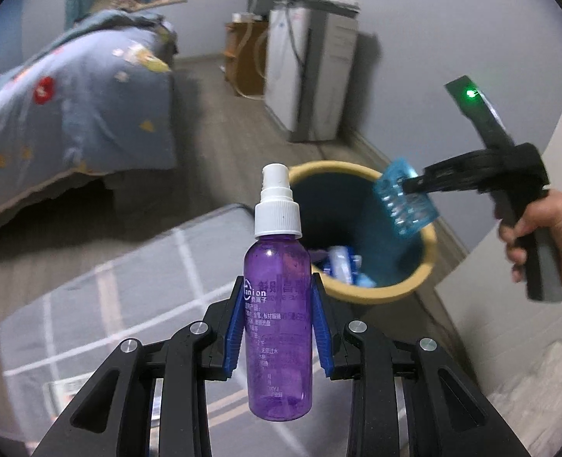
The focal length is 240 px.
(1) the camera and the purple spray bottle @ [277, 316] more than 2 in apart?
Solution: Yes.
(2) the camera and point [338, 52] more than 20 in apart?
Solution: Yes.
(3) the camera and point [291, 26] more than 19 in apart?
Solution: Yes.
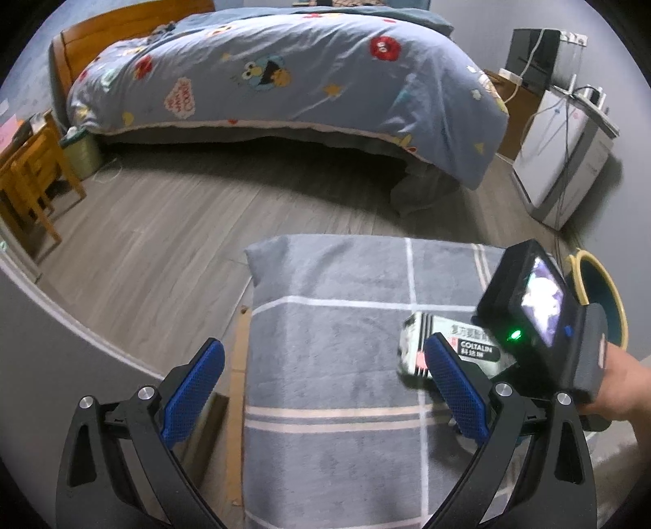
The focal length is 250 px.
(4) the camera and point [129, 308] more than 40 in apart?
Solution: No.
(5) the camera and the bed @ [285, 81] more than 11 in apart?
Solution: Yes.
(6) the camera and the grey plank floor @ [155, 228] more than 20 in apart?
Solution: Yes.
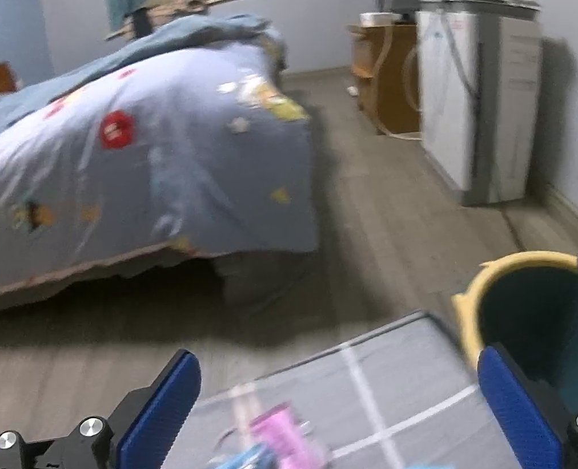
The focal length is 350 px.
(7) the camera and the blue quilt @ [140, 162] more than 50 in apart?
Solution: No.
(8) the camera and point [437, 129] more than 20 in apart?
Solution: Yes.
(9) the camera and point [360, 4] more than 58 in apart?
Solution: Yes.
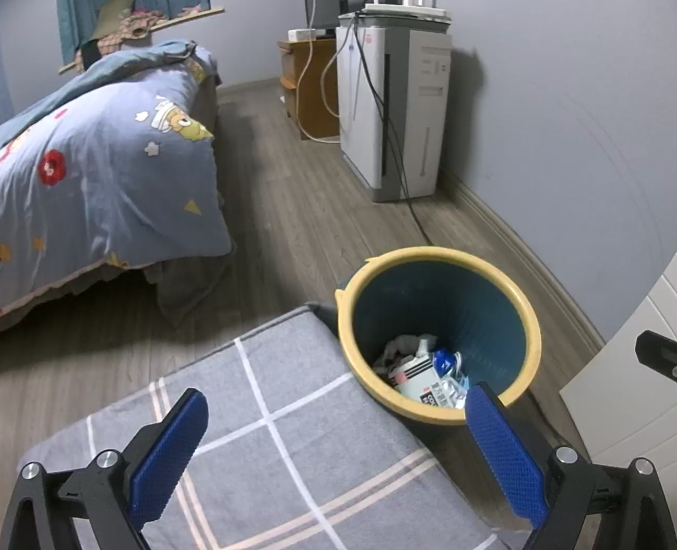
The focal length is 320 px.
(10) the camera and the grey checked cushion @ [284, 477] more than 6 in apart?
Solution: Yes.
(11) the camera and point [266, 506] more than 20 in apart?
Solution: No.
(12) the camera and point [440, 188] more than 70 in apart?
Solution: No.
